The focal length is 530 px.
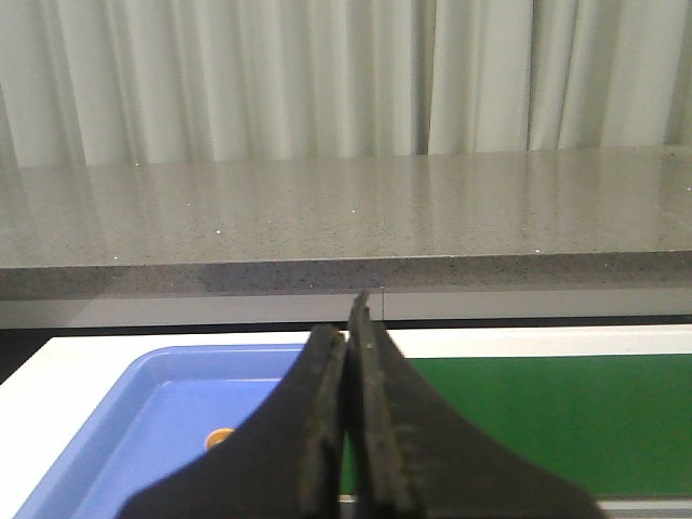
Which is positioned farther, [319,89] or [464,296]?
[319,89]

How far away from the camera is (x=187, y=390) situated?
54.5 cm

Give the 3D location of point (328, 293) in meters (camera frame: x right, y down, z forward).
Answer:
(-0.023, 0.070, 0.637)

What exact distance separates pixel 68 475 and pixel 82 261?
11.93 inches

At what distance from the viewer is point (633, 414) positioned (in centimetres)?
38.2

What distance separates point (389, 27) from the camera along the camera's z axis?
1133 millimetres

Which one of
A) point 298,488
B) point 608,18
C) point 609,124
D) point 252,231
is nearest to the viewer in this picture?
point 298,488

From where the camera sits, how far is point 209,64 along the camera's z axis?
3.803 ft

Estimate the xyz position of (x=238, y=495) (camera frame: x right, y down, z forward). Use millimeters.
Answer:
(-12, 29, 60)

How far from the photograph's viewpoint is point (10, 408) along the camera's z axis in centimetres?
53.5

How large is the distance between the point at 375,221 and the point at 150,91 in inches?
27.88

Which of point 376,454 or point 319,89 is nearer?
point 376,454

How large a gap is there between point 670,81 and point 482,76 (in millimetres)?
390

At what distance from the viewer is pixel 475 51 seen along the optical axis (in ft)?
3.747

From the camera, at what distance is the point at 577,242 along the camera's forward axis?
0.630 metres

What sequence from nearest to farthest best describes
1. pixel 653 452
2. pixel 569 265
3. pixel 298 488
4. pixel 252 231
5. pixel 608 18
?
1. pixel 298 488
2. pixel 653 452
3. pixel 569 265
4. pixel 252 231
5. pixel 608 18

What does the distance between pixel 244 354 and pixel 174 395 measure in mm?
79

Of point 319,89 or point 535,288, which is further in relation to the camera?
point 319,89

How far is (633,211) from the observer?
2.391 ft

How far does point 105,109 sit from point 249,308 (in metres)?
0.785

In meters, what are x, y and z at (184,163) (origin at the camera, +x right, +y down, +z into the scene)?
(-0.383, -0.169, 1.253)

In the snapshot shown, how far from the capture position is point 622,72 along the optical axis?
116.0 cm

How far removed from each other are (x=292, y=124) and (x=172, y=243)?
1.906ft
